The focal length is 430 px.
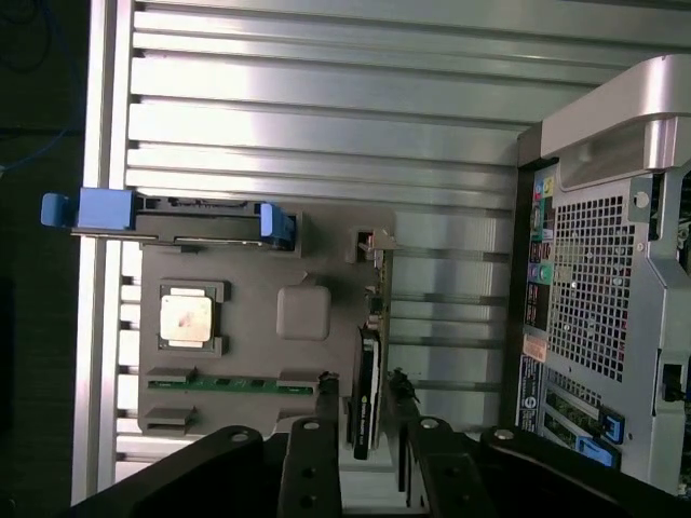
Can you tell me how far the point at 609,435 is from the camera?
0.25m

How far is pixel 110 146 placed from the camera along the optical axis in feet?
1.22

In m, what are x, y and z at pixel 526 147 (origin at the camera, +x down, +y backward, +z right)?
(-0.096, -0.349, 0.150)

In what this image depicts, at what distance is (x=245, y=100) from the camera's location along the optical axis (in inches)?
14.66

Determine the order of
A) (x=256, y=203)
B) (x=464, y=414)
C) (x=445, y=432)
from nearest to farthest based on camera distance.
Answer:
(x=445, y=432) < (x=256, y=203) < (x=464, y=414)

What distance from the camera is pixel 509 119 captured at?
37.7 cm

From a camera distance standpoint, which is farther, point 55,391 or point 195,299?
point 55,391

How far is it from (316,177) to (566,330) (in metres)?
0.23

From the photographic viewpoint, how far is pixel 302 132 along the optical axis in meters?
0.37

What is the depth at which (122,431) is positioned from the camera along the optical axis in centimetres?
37.9

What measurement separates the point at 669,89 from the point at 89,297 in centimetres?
43.6

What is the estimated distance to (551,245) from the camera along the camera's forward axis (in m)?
0.33

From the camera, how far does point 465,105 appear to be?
14.81 inches

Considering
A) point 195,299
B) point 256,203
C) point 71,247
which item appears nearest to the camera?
point 256,203

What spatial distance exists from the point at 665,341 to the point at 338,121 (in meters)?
0.28

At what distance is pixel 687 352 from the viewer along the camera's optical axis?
0.22 metres

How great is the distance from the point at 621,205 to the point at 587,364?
0.345ft

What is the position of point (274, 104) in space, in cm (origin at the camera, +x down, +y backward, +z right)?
(-14.1, -37.4, -6.2)

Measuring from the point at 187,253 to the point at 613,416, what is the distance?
13.09 inches

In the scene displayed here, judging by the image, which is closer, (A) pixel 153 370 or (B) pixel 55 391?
(A) pixel 153 370

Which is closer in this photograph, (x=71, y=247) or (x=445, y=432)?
(x=445, y=432)

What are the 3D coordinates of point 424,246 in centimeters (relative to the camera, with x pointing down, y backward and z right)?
(-1.6, -38.1, 7.2)

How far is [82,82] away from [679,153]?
4.676 feet
